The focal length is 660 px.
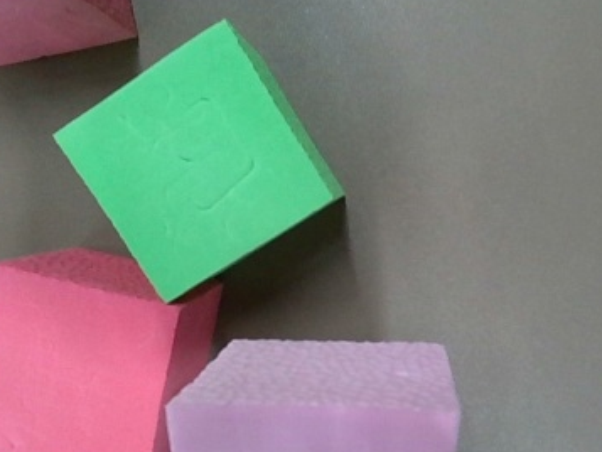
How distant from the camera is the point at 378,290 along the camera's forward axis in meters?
0.254

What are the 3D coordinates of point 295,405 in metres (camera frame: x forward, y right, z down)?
(0.132, -0.001, 0.037)

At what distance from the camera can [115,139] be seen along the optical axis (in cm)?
19.9

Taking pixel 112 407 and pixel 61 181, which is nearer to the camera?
pixel 112 407

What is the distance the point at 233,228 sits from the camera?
197mm

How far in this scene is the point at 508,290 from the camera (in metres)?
0.248

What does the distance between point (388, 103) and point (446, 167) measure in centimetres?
3.2

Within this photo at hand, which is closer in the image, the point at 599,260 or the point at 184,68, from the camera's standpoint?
the point at 184,68

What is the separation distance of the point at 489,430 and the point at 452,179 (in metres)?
0.102

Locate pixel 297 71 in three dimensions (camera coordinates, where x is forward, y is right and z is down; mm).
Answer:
(252, -1, -57)

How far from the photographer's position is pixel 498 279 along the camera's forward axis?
248 millimetres

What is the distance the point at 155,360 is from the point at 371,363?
0.250ft

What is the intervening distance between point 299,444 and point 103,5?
164 millimetres

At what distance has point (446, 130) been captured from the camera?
0.813ft

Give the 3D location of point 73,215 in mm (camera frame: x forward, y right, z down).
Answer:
(265, -88, -4)

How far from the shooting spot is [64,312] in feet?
0.673

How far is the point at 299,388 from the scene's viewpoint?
0.465ft

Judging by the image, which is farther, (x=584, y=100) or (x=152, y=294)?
(x=584, y=100)

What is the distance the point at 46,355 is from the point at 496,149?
172mm

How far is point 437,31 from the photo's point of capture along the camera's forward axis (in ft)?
0.807

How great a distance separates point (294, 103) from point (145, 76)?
70 millimetres

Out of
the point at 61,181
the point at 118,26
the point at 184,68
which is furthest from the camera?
the point at 61,181

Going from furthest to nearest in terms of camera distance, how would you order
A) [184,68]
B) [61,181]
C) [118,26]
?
[61,181] → [118,26] → [184,68]
